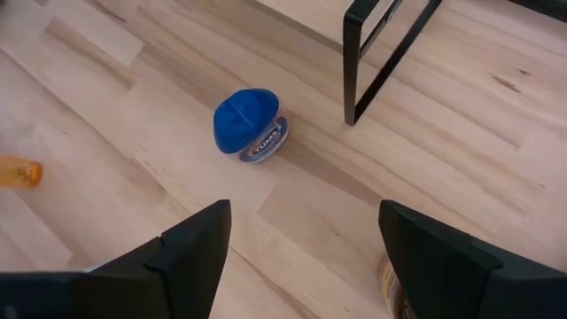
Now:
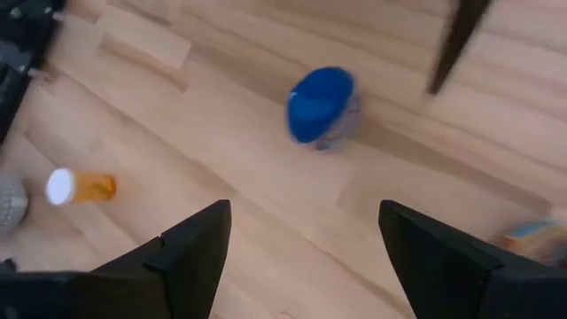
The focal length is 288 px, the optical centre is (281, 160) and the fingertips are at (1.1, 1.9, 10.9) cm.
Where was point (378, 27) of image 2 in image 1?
[311, 58]
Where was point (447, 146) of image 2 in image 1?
[357, 171]
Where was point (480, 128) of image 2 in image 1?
[385, 159]
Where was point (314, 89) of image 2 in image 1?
[238, 106]
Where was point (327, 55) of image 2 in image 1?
[265, 75]
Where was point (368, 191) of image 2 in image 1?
[288, 205]
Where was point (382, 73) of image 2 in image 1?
[309, 99]
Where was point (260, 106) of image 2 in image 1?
[198, 112]
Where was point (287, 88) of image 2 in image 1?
[222, 99]
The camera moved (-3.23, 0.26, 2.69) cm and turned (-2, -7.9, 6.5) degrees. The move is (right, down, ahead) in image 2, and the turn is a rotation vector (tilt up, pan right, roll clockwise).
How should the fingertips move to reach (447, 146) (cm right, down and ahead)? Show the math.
In image 1: (357, 171)
Lens distortion: small
Without the rotation = (357, 171) rotated by (2, 7.9, -6.5) degrees = (401, 150)
Parallax in x = 401 - 447 = -46 px
Pixels from centre = 401 - 281 = 120 px
Depth = (focal length · move right - pixels from centre · move ahead) / parallax = (288 · (-3.23) - 120 · 2.69) / (-46) = (-930.24 - 322.8) / (-46) = -1253.04 / (-46) = 27.2 cm
Right of the camera ≈ 15.9 cm
Down from the camera ≈ -1.3 cm
From the fingertips = (right, down, depth) - fingertips = (15.9, -1.3, 27.2) - (1.1, 1.9, 10.9) = (14.8, -3.2, 16.3) cm
Is that point where the fingertips would close? no
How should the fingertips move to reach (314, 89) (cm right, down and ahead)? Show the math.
In image 1: (238, 106)
Lens distortion: small
Without the rotation = (238, 106) rotated by (2, 7.9, -6.5) degrees = (271, 99)
Parallax in x = 271 - 314 = -43 px
Pixels from centre = 271 - 281 = -10 px
Depth = (focal length · move right - pixels from centre · move ahead) / parallax = (288 · (-3.23) - (-10) · 2.69) / (-43) = (-930.24 - (-26.9)) / (-43) = -903.34 / (-43) = 21.0 cm
Right of the camera = (x - centre x) · depth / focal length = (314 - 281) · 21.0 / 288 = 2.4 cm
Down from the camera = (y - centre y) · depth / focal length = (89 - 160) · 21.0 / 288 = -5.2 cm
From the fingertips = (right, down, depth) - fingertips = (2.4, -5.2, 21.0) - (1.1, 1.9, 10.9) = (1.3, -7.1, 10.1) cm
Is that point where the fingertips would close? no
